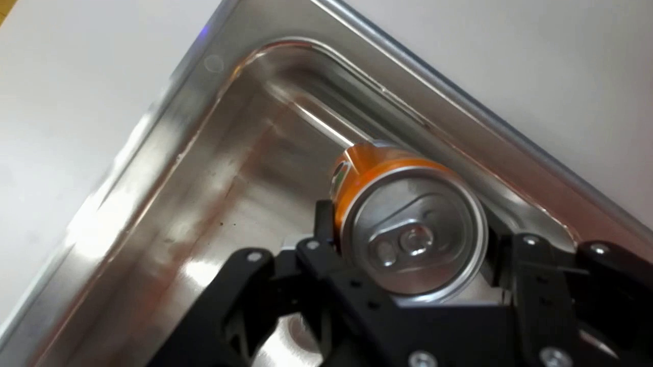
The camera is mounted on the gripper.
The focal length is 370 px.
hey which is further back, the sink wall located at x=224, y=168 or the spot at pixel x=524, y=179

In terms of distance to the camera, between the sink wall located at x=224, y=168 and the spot at pixel x=524, y=179 the larger belongs to the sink wall located at x=224, y=168.

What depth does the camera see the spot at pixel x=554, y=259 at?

The estimated depth of the spot at pixel x=554, y=259 from the camera is 11.5 cm.

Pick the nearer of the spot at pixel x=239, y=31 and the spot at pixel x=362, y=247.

Comparing how far the spot at pixel x=239, y=31 and the spot at pixel x=362, y=247 are from the camera, the nearer is the spot at pixel x=362, y=247.

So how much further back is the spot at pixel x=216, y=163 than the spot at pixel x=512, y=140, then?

Subtracting the depth of the spot at pixel x=512, y=140 from that of the spot at pixel x=216, y=163 gives 4.8 cm.

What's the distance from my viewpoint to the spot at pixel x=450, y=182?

In camera coordinates, the spot at pixel x=450, y=182 has a depth of 14.2 cm.

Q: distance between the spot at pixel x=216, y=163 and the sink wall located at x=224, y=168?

Taking depth into account, the spot at pixel x=216, y=163 and the sink wall located at x=224, y=168 are 1.0 cm apart.

